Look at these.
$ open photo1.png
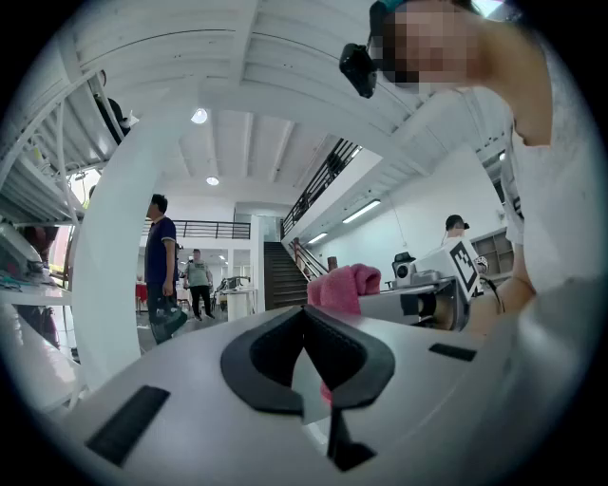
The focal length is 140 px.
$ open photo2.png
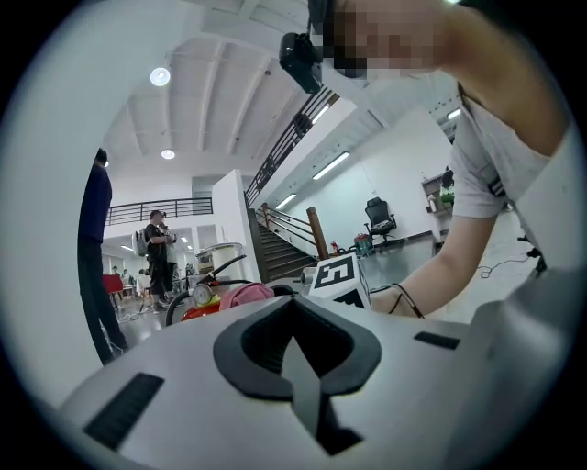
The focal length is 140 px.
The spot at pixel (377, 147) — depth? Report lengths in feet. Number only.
8.4
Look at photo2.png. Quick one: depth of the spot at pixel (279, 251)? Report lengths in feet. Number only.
10.2
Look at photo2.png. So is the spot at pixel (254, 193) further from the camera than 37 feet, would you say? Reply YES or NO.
NO
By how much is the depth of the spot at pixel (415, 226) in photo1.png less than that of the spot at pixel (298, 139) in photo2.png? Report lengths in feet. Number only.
2.5
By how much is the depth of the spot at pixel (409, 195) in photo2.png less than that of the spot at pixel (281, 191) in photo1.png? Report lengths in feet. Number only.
16.2
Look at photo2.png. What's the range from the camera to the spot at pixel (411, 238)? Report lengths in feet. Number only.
7.9
